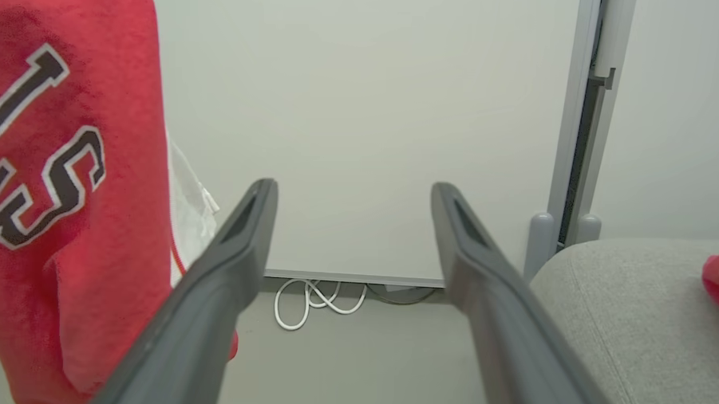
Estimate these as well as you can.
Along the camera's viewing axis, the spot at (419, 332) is 80.1 centimetres out.
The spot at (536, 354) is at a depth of 6.2 centimetres.
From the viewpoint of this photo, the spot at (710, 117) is 59.7 centimetres away.
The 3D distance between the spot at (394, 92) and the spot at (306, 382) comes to 52.8 centimetres.
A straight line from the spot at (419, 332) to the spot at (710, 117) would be 62.7 centimetres long.
